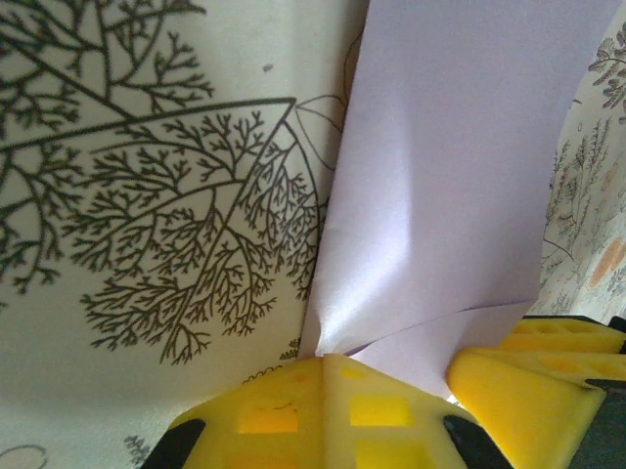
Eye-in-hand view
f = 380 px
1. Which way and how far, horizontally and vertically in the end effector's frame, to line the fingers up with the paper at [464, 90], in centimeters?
3.0 cm to the right, 6.4 cm up
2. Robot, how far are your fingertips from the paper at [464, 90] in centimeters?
7.3 cm
